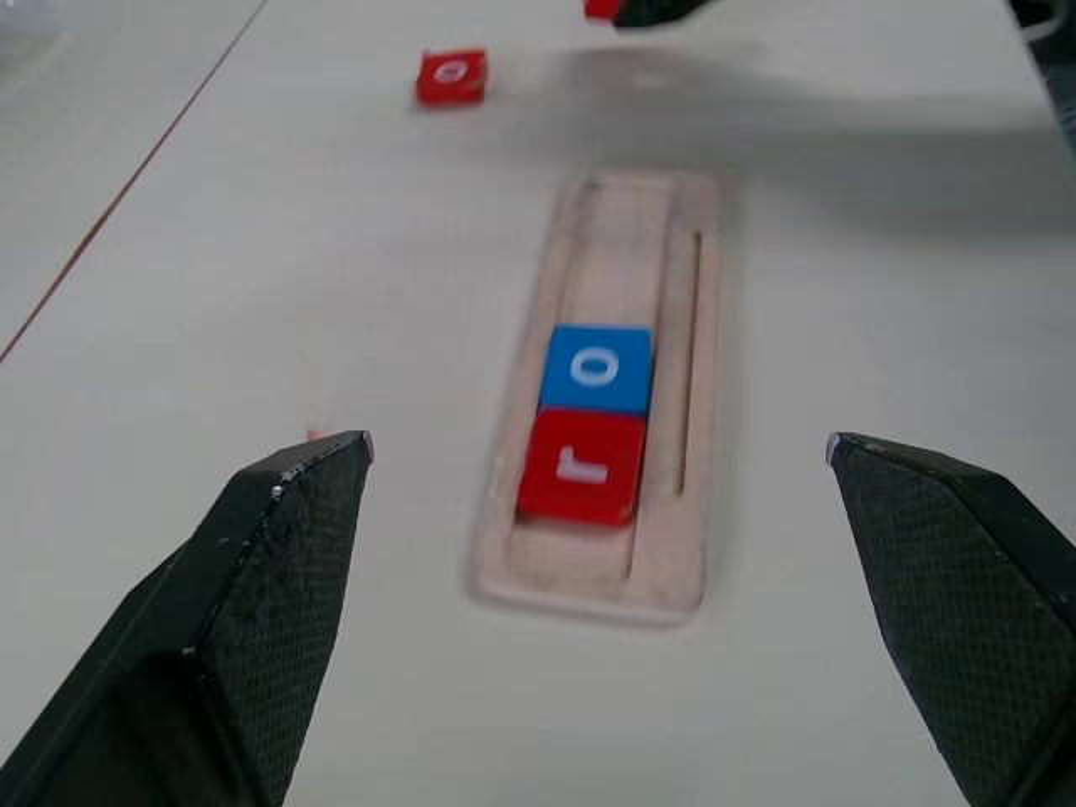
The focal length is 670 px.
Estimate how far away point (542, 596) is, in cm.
16.3
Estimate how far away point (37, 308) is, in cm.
23.1
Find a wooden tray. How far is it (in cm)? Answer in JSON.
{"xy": [626, 253], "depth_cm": 22.7}
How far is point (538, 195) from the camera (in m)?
0.244
